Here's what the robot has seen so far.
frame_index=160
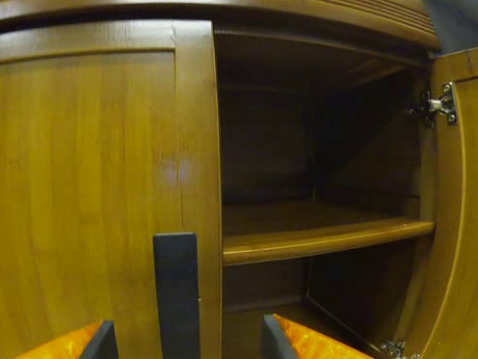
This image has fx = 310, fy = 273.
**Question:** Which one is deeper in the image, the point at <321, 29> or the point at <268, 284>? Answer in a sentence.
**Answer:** The point at <268, 284> sits farther back.

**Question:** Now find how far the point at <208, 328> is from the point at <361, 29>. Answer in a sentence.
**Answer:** It's about 0.373 metres.

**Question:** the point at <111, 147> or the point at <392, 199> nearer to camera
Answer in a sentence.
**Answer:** The point at <111, 147> sits closer.

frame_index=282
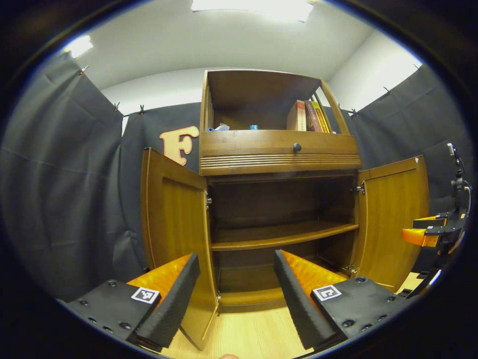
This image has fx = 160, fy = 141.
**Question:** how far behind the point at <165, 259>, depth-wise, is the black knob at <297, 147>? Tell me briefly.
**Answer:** About 0.264 metres.

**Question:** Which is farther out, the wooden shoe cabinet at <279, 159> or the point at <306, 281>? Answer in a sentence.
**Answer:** The wooden shoe cabinet at <279, 159> is farther.

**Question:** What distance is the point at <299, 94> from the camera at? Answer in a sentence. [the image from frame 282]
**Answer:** I'd say 0.776 metres.

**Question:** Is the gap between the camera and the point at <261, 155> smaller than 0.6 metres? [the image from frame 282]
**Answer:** yep

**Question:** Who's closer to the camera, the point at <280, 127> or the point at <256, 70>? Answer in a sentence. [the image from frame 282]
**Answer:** The point at <256, 70> is in front.

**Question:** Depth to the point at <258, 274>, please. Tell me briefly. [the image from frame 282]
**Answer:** Close to 0.628 metres.

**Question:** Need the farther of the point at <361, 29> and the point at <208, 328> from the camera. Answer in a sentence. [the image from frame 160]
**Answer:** It would be the point at <361, 29>.

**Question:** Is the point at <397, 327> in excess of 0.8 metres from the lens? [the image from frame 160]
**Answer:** nope

